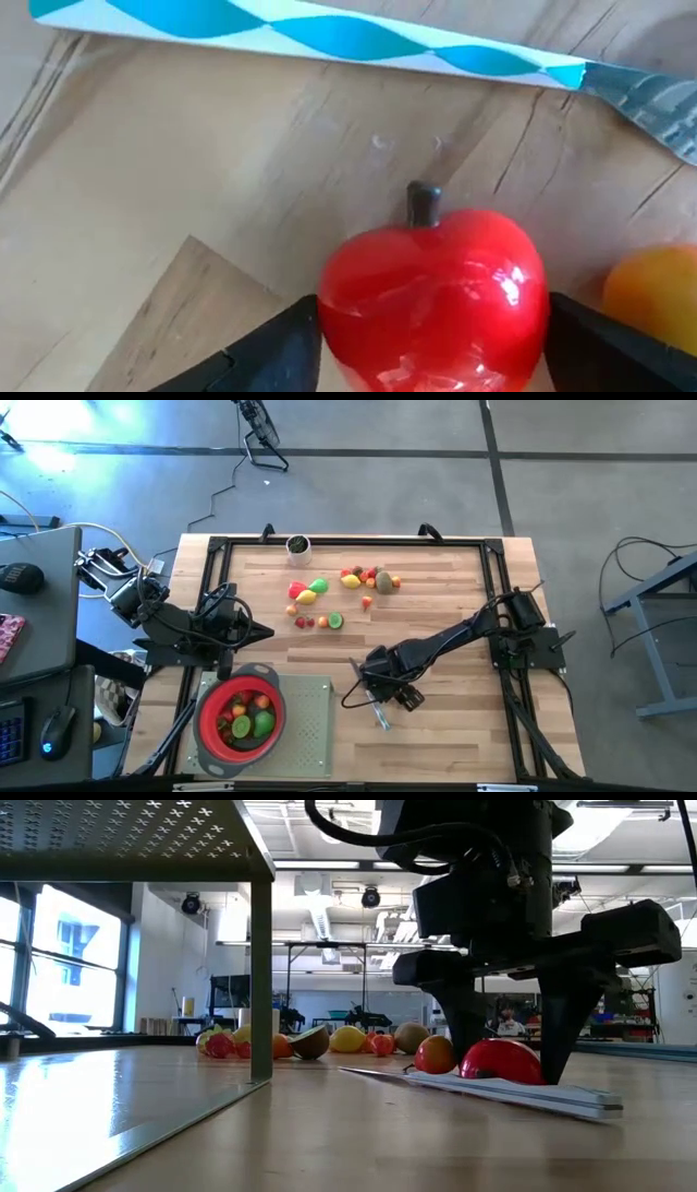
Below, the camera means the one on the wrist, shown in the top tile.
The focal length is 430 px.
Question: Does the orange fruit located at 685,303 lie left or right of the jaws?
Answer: right

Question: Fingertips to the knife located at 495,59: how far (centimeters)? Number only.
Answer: 6.0

